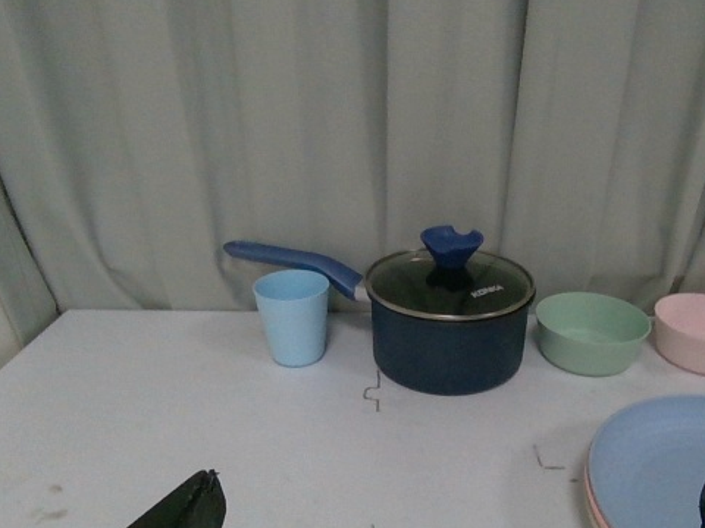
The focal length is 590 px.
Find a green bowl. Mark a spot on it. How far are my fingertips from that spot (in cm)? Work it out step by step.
Where the fingertips would meet: pixel (447, 476), depth ≈ 10.2 cm
Green bowl: pixel (604, 321), depth ≈ 65.8 cm
Ahead = object depth − fingertip depth = 65.8 − 10.2 = 55.6 cm
Right of the fingertips ≈ 22.5 cm
Down from the fingertips ≈ -5.7 cm
Straight-line distance = √(ahead² + right² + down²) = √(55.6² + 22.5² + (-5.7)²) = 60.3 cm
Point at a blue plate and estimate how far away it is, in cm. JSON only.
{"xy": [655, 451], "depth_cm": 48.6}
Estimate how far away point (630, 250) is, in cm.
65.9
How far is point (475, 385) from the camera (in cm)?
56.8
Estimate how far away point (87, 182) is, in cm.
62.0
